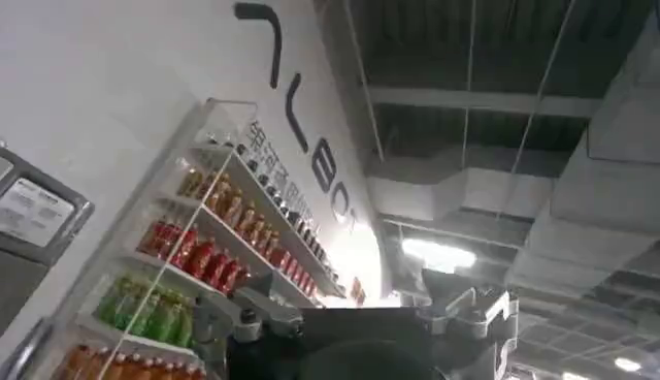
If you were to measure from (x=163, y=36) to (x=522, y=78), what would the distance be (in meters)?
3.164

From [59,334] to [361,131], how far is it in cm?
380.3

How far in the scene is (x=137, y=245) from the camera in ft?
5.427

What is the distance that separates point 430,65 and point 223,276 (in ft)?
10.342

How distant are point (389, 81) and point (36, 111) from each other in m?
3.372

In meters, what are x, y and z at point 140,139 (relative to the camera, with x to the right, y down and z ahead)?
(-0.938, -0.275, 1.645)

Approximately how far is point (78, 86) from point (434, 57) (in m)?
3.474

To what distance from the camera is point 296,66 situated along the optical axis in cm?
280.8

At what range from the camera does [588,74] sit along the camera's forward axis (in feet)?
10.066

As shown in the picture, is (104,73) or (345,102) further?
(345,102)

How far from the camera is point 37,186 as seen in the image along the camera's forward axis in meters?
0.571

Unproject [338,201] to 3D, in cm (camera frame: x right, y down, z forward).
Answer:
(5.8, 6.4, 428.6)

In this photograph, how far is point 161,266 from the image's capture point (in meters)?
1.521

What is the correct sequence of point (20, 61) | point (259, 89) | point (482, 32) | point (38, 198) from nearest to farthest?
point (38, 198) → point (20, 61) → point (259, 89) → point (482, 32)

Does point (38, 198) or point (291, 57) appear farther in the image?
point (291, 57)

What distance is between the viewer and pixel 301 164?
10.588 ft

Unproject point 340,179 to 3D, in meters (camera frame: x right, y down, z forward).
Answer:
(0.082, -0.215, 4.215)

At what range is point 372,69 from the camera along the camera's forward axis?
4105 mm

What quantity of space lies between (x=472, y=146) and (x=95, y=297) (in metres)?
4.477

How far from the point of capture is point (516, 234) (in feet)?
17.670

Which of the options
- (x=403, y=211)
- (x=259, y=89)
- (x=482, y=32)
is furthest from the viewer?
(x=403, y=211)

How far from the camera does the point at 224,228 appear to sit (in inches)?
71.92
